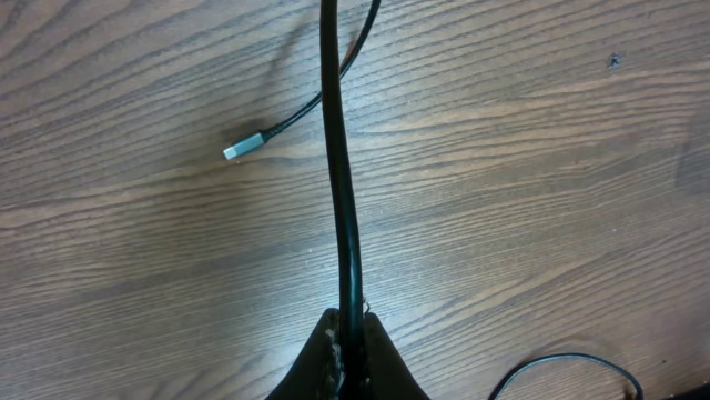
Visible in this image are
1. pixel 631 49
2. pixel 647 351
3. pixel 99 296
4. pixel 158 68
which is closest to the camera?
pixel 158 68

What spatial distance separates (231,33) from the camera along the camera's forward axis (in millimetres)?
243

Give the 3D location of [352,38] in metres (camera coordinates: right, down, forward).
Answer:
(-0.003, -0.117, 0.258)

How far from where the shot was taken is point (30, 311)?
26.1cm

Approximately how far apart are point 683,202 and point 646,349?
16.3 cm

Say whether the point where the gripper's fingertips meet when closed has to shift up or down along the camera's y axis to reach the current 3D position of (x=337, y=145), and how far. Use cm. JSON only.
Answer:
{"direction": "up", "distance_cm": 5.0}

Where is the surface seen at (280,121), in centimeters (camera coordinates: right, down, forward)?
(-5.6, -5.8, 26.2)

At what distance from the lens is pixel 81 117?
0.238m

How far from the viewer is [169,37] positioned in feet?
0.778

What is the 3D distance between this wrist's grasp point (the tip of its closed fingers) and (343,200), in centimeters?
3.5

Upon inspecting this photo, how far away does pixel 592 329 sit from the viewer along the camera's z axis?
1.194 feet

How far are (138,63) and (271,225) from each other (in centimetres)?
14.1

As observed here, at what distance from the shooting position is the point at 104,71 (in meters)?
0.235

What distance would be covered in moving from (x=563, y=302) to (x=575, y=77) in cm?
20.9

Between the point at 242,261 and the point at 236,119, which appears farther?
the point at 242,261

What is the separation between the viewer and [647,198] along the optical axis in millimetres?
338

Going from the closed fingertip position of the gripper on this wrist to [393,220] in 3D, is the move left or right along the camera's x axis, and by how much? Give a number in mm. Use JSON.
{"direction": "right", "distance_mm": 31}

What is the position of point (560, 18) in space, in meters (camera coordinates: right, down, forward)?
(0.162, -0.145, 0.283)

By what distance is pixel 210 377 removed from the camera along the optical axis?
0.980 ft

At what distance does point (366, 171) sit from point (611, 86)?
224 mm

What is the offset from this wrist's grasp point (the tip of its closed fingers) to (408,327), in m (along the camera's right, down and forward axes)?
(0.048, 0.079, 0.228)

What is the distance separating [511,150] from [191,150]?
0.827 ft

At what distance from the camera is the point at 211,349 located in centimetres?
29.3

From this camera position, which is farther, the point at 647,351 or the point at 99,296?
the point at 647,351

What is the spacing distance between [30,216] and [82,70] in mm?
107

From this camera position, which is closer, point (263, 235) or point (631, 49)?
point (263, 235)

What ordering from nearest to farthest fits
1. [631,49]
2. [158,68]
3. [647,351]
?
[158,68], [631,49], [647,351]
